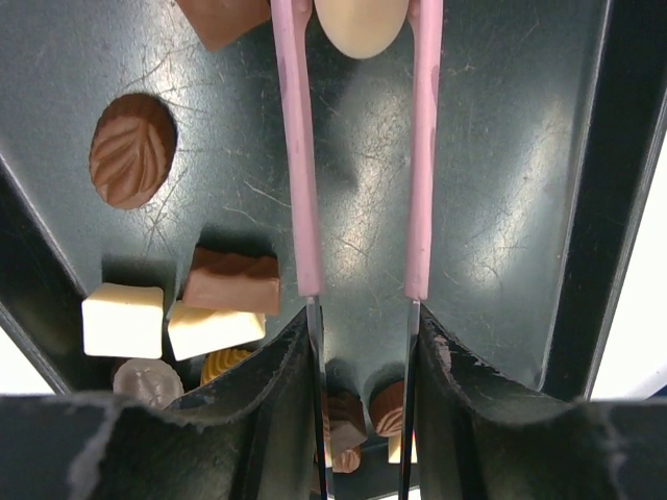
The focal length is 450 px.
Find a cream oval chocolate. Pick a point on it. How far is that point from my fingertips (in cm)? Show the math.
Where the fingertips would meet: pixel (364, 308), depth ≈ 14.9 cm
Cream oval chocolate: pixel (360, 21), depth ≈ 12.3 cm
Forward = object depth - fingertip depth = 12.3 - 14.9 = -2.6 cm
Right of the fingertips ≈ -0.1 cm
Down from the fingertips ≈ -8.2 cm
Total distance = √(forward² + right² + down²) = √((-2.6)² + (-0.1)² + (-8.2)²) = 8.6 cm
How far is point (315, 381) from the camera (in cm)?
11.2
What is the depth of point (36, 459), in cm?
3.1
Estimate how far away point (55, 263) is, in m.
0.16
